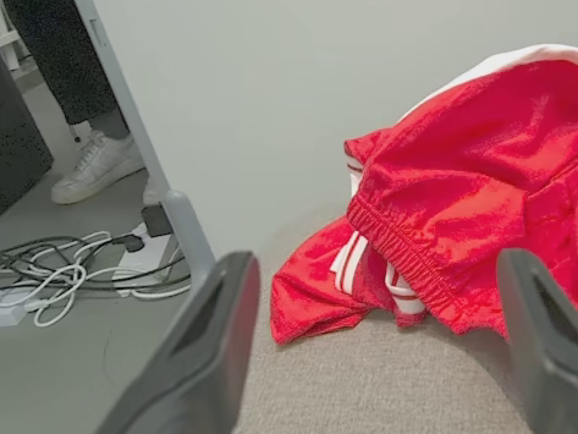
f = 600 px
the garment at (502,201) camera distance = 12.5 inches
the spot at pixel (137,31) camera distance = 32.0 inches
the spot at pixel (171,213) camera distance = 38.1 inches
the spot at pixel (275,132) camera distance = 32.6 inches
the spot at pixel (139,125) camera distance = 34.5 inches
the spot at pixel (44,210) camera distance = 67.9 inches
